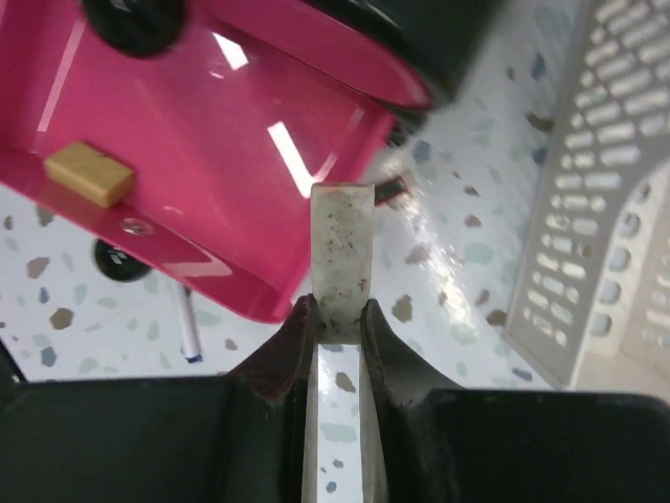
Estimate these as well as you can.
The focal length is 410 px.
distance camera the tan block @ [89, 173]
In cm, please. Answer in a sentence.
The distance between the lens and the tan block @ [89, 173] is 20.0 cm.
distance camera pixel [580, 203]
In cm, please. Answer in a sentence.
The distance between the lens and pixel [580, 203] is 22.5 cm.
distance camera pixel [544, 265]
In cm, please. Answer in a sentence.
The distance between the lens and pixel [544, 265] is 25.1 cm.
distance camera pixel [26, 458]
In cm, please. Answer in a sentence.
The distance between the lens and pixel [26, 458] is 3.0 cm.
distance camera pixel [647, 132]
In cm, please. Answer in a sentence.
The distance between the lens and pixel [647, 132] is 18.3 cm.
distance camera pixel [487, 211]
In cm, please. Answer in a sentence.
The distance between the lens and pixel [487, 211] is 27.9 cm.
